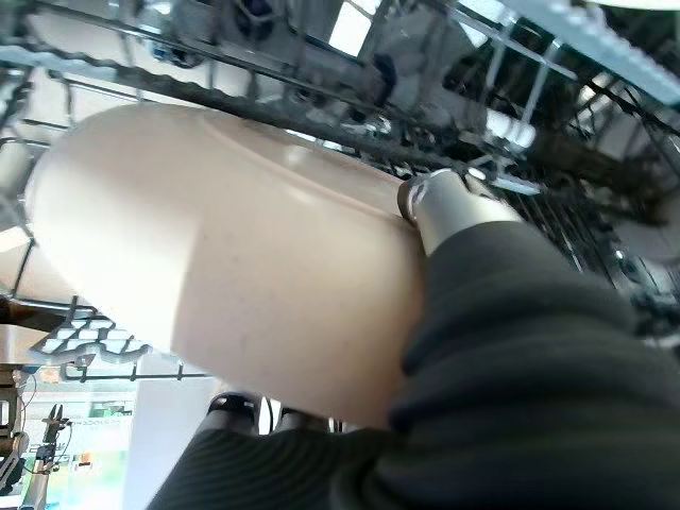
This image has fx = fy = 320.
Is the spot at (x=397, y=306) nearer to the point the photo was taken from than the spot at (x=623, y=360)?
no
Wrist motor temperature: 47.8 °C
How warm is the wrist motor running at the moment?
47.8 °C
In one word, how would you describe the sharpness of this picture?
Blurry
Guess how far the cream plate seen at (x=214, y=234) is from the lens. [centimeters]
approx. 8.0 cm
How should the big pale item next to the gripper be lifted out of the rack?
Grip it firmly by the rim and ease it out slowly so it doesn't knock against the wires.
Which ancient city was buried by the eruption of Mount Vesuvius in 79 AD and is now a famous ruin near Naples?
Pompeii was buried by that eruption.
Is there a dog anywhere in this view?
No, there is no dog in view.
